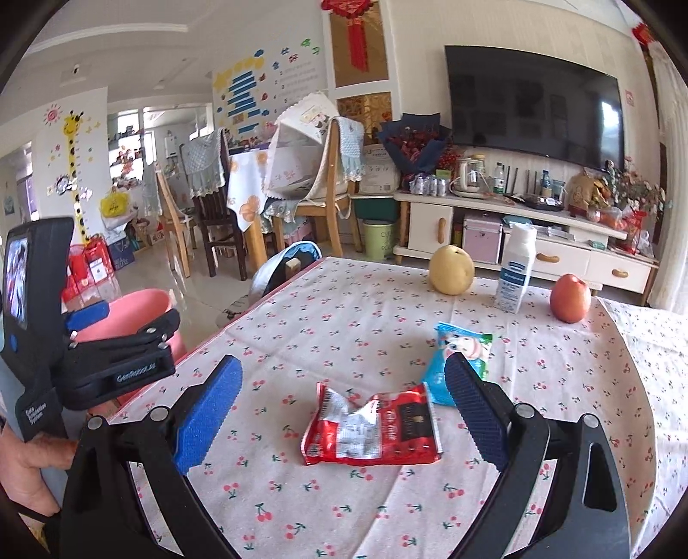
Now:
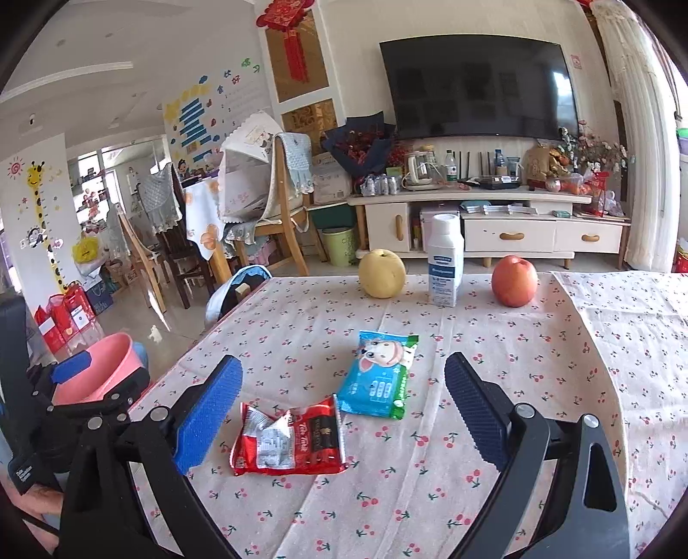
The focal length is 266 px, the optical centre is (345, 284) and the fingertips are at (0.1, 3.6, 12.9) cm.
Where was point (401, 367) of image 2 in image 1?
[482, 363]
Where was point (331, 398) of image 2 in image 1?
[421, 386]
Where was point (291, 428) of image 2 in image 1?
[378, 414]
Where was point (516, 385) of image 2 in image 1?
[572, 391]
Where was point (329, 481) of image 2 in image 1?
[414, 472]
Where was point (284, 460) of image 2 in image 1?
[369, 449]
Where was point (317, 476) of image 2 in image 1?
[402, 467]
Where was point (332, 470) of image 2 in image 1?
[425, 460]
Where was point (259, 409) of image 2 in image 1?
[335, 391]
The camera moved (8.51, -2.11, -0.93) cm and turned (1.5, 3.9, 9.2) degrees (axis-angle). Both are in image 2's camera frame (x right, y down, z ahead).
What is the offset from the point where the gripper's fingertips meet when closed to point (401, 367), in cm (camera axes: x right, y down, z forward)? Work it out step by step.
In image 1: (482, 363)
Lens distortion: too large to triangulate
Depth by eye ≈ 27.6 cm
Right of the camera ≈ 6.1 cm
Down from the camera ≈ 9.1 cm
From the fingertips = (right, down, depth) − fingertips = (6.1, 9.1, 27.6) − (0.1, 3.6, 12.9) = (6.0, 5.5, 14.7) cm
Between the fingers? no
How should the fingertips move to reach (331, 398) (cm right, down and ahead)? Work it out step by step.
In image 1: (421, 386)
Lens distortion: too large to triangulate
Depth by eye ≈ 24.5 cm
Right of the camera ≈ -1.4 cm
Down from the camera ≈ 11.2 cm
From the fingertips = (right, down, depth) − fingertips = (-1.4, 11.2, 24.5) − (0.1, 3.6, 12.9) = (-1.5, 7.6, 11.6) cm
Between the fingers? no
